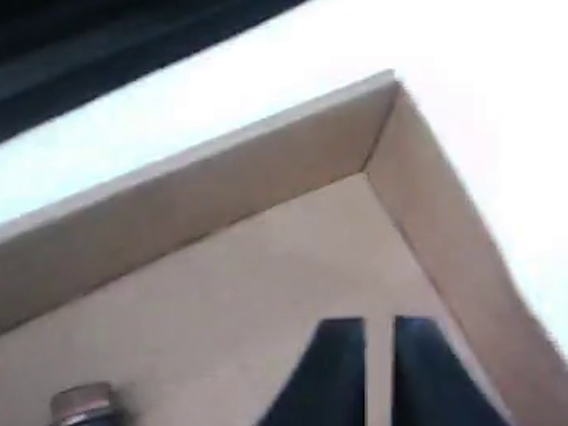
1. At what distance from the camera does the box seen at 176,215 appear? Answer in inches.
~8.9 in
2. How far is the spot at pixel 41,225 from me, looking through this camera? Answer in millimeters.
~196 mm
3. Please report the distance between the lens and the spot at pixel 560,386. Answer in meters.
~0.212 m
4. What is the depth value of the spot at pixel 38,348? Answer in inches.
~9.1 in
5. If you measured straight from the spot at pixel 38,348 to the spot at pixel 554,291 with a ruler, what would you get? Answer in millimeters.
~158 mm
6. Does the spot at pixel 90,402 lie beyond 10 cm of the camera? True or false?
true
